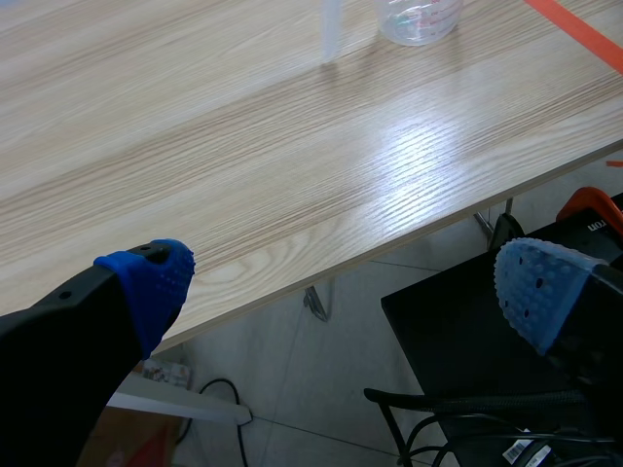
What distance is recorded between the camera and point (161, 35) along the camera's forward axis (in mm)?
443

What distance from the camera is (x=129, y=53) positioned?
437mm

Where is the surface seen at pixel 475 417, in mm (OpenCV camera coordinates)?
(168, 184, 396)

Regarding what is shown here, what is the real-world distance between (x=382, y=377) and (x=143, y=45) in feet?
2.685

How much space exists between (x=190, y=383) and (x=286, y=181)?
0.864m

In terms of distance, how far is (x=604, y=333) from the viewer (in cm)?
7.8

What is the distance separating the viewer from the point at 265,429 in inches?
36.02

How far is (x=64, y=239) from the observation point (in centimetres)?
32.4

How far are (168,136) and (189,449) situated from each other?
0.848 metres

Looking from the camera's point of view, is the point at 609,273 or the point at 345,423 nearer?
the point at 609,273

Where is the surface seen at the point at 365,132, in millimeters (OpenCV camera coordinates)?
(42, -90, 318)

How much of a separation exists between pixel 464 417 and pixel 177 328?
313 mm

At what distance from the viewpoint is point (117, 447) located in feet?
2.539

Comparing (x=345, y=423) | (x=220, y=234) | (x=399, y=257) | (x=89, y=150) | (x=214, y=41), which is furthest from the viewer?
(x=399, y=257)

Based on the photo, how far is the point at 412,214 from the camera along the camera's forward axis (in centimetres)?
27.6

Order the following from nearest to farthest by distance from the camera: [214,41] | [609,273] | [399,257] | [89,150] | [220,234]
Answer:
[609,273]
[220,234]
[89,150]
[214,41]
[399,257]

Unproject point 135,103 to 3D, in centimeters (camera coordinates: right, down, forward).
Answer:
(-18.4, -14.2, 39.2)

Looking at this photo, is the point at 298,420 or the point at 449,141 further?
the point at 298,420

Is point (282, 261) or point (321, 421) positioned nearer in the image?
point (282, 261)

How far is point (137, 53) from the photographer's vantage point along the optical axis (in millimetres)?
435

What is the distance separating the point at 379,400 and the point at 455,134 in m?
0.343

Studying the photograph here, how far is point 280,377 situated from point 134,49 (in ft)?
2.567

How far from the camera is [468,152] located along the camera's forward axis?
0.291m
